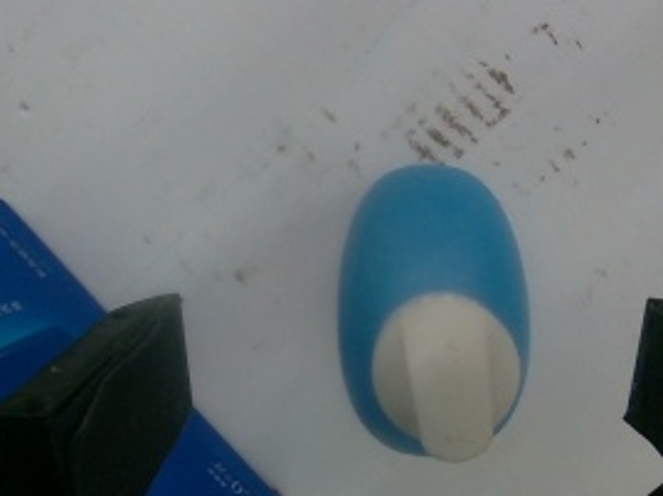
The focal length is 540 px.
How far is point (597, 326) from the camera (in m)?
0.304
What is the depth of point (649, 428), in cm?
9.4
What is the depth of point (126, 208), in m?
0.307
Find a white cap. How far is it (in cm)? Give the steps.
Pixel: (447, 371)
Endpoints: (379, 334), (508, 411)
Span in pixels = sqrt((508 - 379)**2 + (411 - 334)**2) = 150 px
Real span ~ 3.3 cm
Depth = focal length * real span / span in pixels = 540 * 3.3 / 150 = 11.9 cm
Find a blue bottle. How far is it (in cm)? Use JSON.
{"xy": [432, 312], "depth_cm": 12.1}
